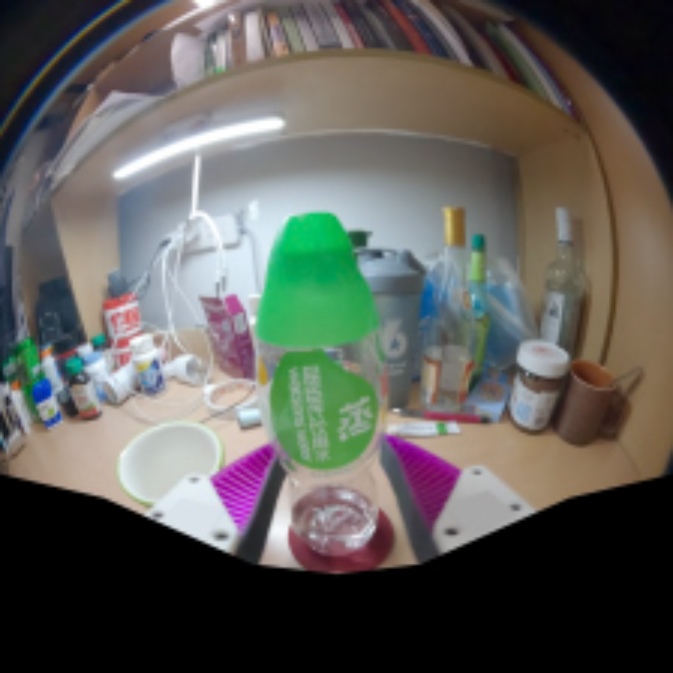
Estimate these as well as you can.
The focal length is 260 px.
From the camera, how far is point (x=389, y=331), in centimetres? 31.9 cm from the camera.
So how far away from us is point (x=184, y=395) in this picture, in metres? It's about 0.408 m away.
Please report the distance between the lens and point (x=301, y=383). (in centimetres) 9.8 cm from the camera.
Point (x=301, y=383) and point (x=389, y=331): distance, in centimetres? About 23.6 cm, straight-line.
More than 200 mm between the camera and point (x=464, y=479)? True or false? false
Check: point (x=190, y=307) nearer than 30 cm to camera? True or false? false
